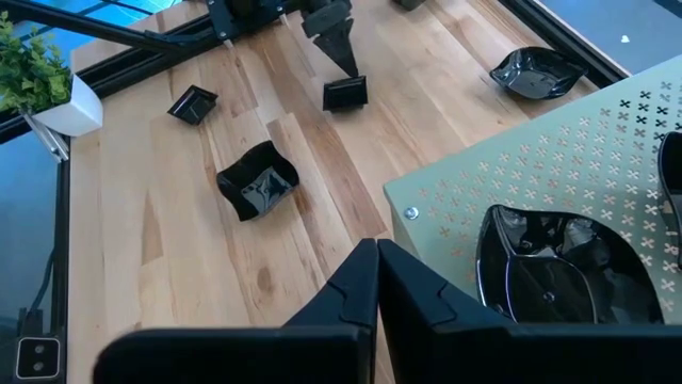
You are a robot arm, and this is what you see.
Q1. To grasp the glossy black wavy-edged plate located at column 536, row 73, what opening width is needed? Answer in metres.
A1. 0.087 metres

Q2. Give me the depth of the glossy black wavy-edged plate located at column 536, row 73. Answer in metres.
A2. 0.436 metres

